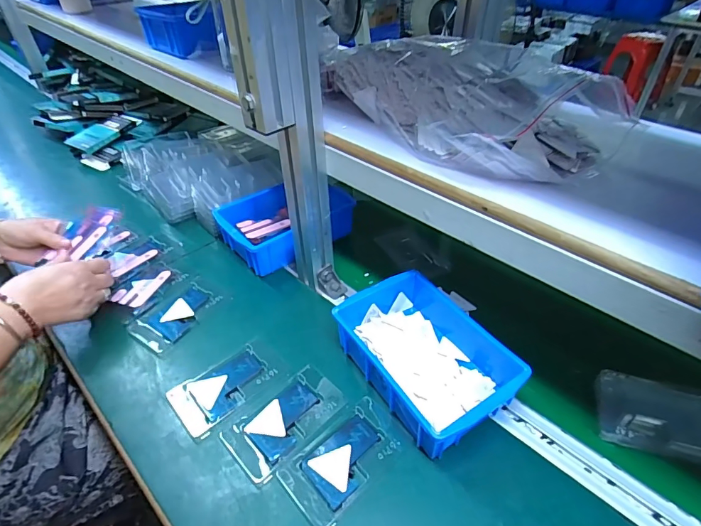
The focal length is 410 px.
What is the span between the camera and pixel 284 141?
19.21 inches

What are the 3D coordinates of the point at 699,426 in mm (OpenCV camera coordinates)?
(370, 172, 427)

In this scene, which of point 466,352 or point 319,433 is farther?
point 466,352

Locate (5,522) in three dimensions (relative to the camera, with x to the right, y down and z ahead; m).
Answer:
(-0.455, 0.341, 0.555)

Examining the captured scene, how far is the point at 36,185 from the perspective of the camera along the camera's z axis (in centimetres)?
232.5

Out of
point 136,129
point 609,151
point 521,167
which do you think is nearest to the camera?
point 521,167

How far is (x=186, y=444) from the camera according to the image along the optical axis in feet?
1.442

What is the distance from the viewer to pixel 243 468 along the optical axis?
42.1 centimetres

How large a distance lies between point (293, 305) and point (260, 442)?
0.680ft

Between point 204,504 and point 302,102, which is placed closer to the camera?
point 204,504

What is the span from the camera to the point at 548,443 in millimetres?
436

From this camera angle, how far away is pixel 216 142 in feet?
2.807

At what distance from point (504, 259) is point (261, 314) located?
0.339 m

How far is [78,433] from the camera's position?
61.6 cm

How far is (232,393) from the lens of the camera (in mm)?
483

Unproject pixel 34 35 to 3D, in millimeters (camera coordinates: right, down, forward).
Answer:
(-913, -658, 1215)

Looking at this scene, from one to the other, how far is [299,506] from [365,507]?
63 millimetres

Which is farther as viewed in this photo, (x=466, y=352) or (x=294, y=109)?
(x=466, y=352)

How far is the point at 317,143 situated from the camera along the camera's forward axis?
491mm

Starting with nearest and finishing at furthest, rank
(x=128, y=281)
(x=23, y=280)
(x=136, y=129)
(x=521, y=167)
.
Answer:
(x=521, y=167)
(x=23, y=280)
(x=128, y=281)
(x=136, y=129)

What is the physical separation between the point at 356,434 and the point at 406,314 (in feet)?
0.591

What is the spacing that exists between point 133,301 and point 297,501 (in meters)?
0.370

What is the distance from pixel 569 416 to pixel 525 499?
114 millimetres
